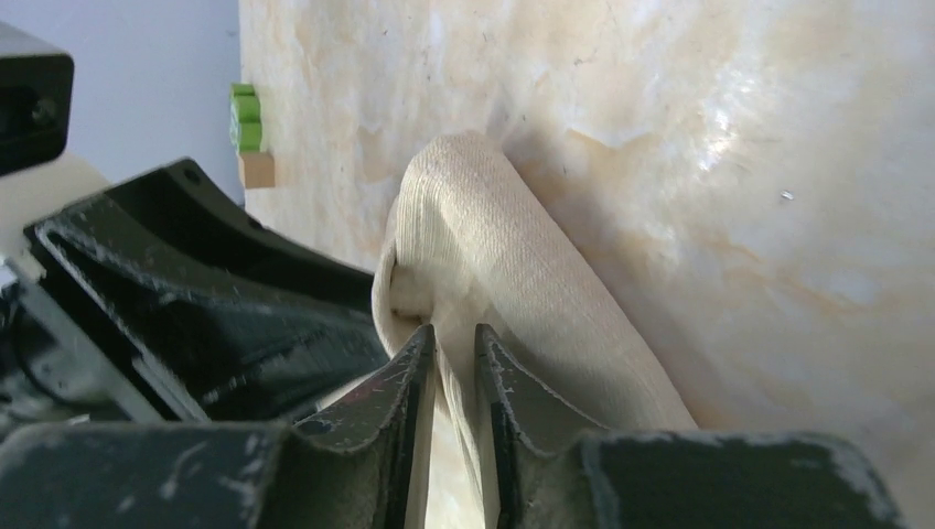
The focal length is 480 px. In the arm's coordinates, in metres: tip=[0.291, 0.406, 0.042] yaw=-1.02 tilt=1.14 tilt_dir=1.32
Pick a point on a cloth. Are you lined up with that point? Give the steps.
Cloth: pixel (482, 263)
Spot straight below the gripper: (458, 332)
Offset right in the picture: about 0.016 m
Offset up in the picture: about 0.024 m
Picture right, in the arm's axes = (cos(yaw), sin(yaw)) = (cos(-1.02), sin(-1.02)) = (0.523, -0.852)
Picture up, in the arm's axes = (-sin(yaw), cos(yaw)) = (0.852, 0.523)
Move = offset right * picture right + offset up * picture up = 0.016 * (0.523, -0.852) + 0.024 * (0.852, 0.523) = (0.029, -0.001) m
Target = tip + move = (0.291, 0.406) + (0.029, -0.001) = (0.320, 0.405) m
Distance to move = sqrt(0.029^2 + (-0.001)^2) = 0.029 m
Lined up (within 0.02 m)? 0.029 >= 0.02, so no
